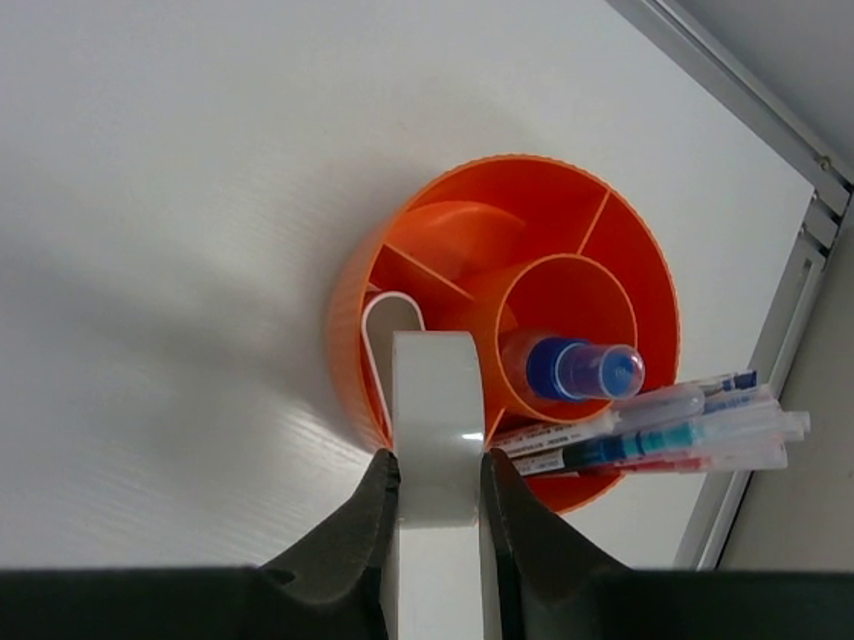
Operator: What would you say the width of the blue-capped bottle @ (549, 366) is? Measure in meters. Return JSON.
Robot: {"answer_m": 0.021}
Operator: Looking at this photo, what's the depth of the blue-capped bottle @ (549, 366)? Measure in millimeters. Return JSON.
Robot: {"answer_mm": 208}
